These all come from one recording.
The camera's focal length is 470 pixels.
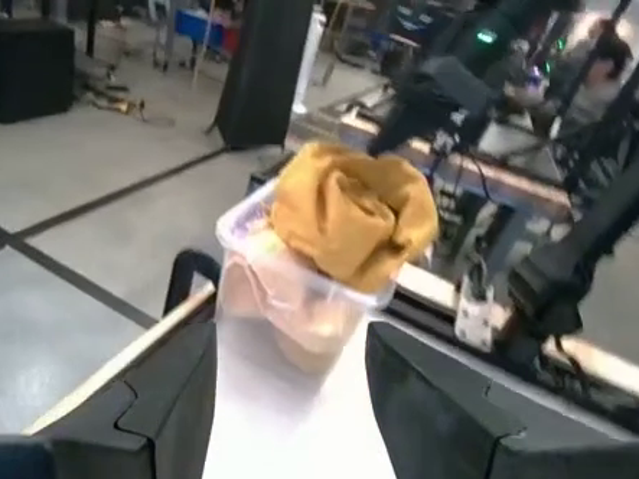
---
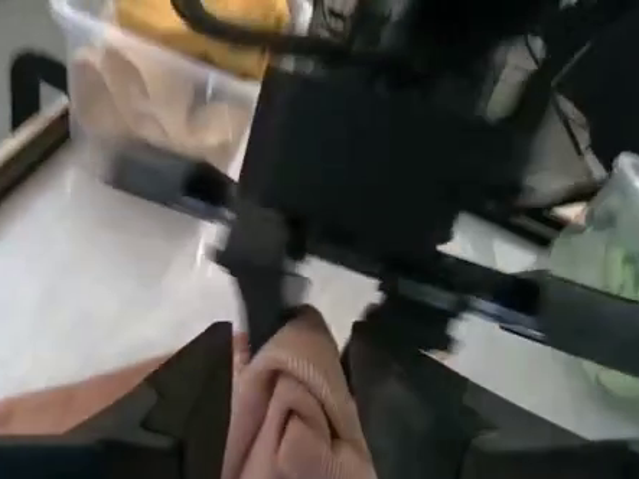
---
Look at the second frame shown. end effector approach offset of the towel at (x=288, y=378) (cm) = 3.2
